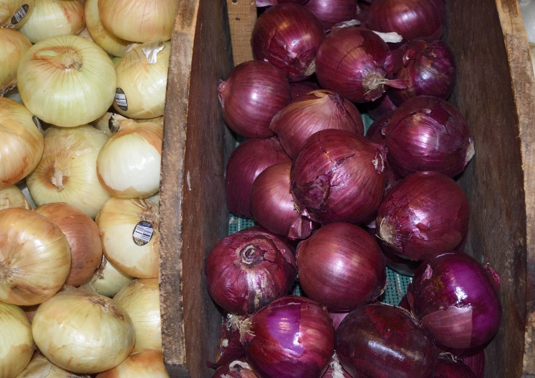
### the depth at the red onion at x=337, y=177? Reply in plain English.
The camera is separated from the red onion at x=337, y=177 by 0.550 meters.

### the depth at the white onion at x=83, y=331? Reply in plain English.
The camera is separated from the white onion at x=83, y=331 by 0.561 meters.

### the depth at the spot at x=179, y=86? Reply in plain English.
The camera is separated from the spot at x=179, y=86 by 0.550 meters.

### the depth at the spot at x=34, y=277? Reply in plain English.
The camera is separated from the spot at x=34, y=277 by 0.558 meters.

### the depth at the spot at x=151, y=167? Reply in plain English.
The camera is separated from the spot at x=151, y=167 by 0.617 meters.

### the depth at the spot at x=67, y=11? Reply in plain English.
The camera is separated from the spot at x=67, y=11 by 0.713 meters.

